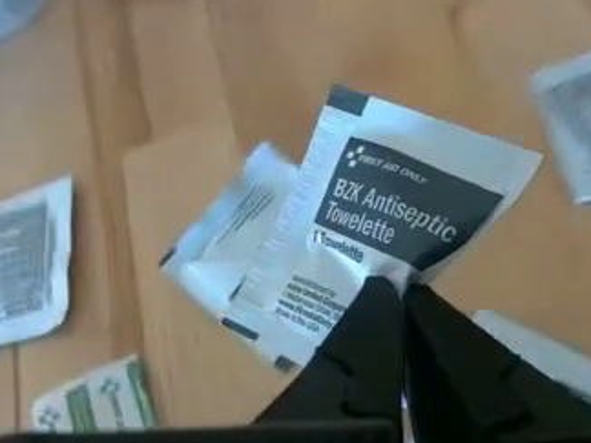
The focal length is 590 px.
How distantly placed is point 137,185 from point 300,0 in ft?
0.316

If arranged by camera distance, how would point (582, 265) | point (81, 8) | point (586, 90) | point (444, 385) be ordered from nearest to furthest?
point (444, 385), point (582, 265), point (586, 90), point (81, 8)

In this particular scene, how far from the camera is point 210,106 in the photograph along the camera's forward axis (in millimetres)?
224

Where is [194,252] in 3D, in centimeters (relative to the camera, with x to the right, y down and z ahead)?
(-3.3, 1.0, 20.0)

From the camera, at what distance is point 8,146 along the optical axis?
9.53 inches

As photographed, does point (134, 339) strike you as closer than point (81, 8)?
Yes

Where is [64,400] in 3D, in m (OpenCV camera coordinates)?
(-0.070, 0.055, 0.190)

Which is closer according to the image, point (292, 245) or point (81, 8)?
point (292, 245)

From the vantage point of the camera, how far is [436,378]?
3.02 inches

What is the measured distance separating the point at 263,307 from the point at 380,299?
1.56 inches

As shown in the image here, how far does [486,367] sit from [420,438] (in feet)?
0.075

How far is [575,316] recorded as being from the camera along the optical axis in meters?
0.159

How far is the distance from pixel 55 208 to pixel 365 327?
16.8 centimetres

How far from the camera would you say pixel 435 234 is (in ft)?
0.353

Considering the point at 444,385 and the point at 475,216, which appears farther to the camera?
the point at 475,216

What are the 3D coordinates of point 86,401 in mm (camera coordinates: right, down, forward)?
(-63, 55, 188)

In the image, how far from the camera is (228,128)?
218 mm

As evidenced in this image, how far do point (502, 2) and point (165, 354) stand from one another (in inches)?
6.67

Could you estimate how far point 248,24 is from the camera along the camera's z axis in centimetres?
23.7

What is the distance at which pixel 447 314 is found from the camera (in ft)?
0.296

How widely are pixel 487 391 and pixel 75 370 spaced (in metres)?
0.160

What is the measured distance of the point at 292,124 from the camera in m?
0.211

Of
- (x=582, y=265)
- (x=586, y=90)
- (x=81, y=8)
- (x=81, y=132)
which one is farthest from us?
(x=81, y=8)
